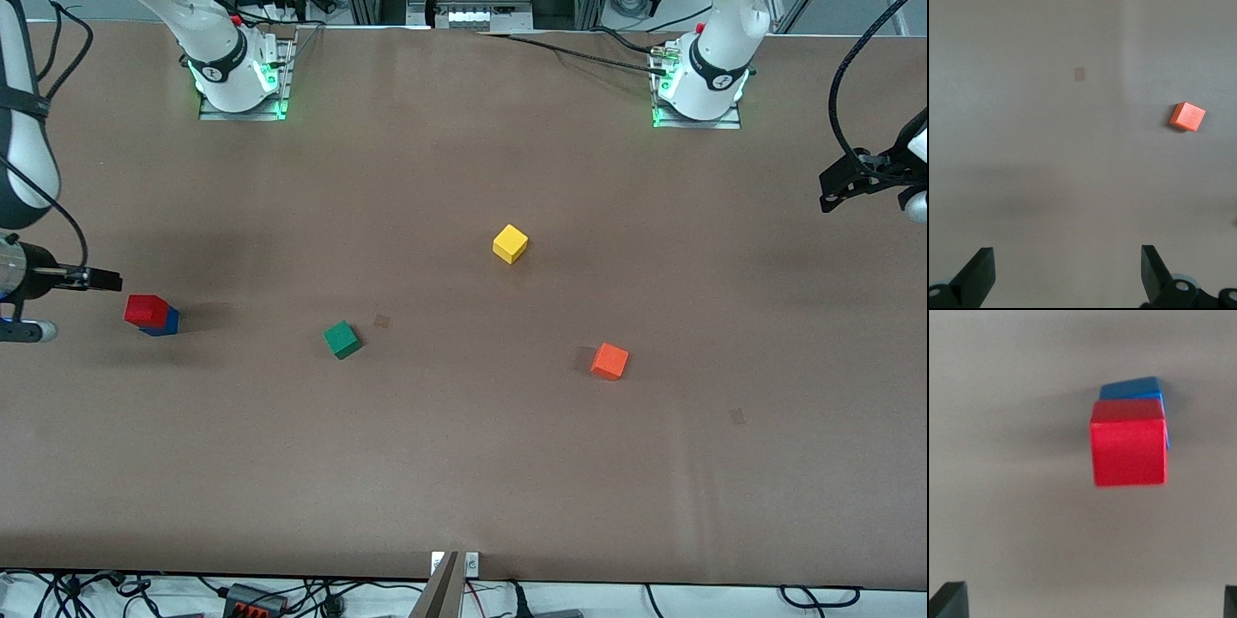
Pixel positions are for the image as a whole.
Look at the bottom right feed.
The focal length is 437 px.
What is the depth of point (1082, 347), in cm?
36.0
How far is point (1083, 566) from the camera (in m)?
0.44
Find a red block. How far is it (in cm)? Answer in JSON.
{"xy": [1130, 451], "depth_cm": 27.6}
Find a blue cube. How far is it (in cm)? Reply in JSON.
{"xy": [1135, 388], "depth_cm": 34.7}
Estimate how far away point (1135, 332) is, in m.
0.35
